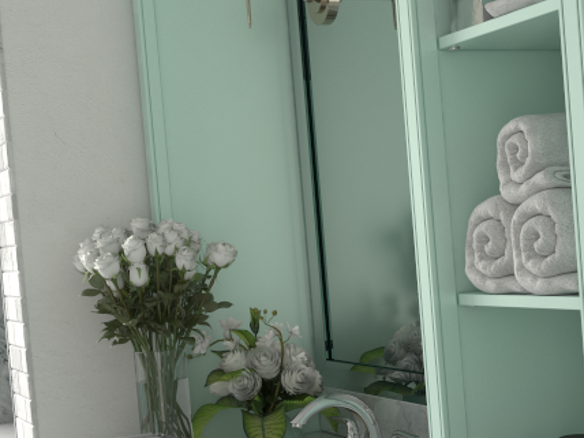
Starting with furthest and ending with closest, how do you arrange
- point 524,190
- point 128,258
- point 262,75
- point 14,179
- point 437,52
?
point 262,75, point 14,179, point 128,258, point 437,52, point 524,190

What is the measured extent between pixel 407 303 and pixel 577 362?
3.08 feet

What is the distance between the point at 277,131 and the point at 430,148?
1.55 metres

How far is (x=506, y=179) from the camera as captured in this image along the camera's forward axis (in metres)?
1.82

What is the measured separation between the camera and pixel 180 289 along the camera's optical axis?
119 inches

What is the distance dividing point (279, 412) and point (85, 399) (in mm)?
572

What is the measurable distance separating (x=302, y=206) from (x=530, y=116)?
1.73 m

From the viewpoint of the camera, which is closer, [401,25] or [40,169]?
[401,25]

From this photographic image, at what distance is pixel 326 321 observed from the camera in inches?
134

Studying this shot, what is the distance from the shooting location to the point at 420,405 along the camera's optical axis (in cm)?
289

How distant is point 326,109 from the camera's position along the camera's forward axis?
3305 mm

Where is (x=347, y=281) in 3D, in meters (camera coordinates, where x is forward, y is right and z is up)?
(3.26, 0.15, -0.17)

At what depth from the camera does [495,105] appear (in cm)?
199

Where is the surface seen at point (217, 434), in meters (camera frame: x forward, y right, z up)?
(3.35, -0.20, -0.59)

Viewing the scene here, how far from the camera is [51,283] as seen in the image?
3.26 m

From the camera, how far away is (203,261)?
3156mm

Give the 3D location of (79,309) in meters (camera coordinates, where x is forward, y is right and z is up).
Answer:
(3.28, -0.56, -0.24)

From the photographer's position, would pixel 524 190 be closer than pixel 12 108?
Yes

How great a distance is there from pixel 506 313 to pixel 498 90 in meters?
0.37

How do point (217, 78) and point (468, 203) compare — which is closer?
point (468, 203)

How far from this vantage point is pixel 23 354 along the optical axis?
3.24 meters

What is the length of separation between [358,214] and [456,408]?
1.28 meters

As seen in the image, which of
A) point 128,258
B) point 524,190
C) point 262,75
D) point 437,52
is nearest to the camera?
point 524,190
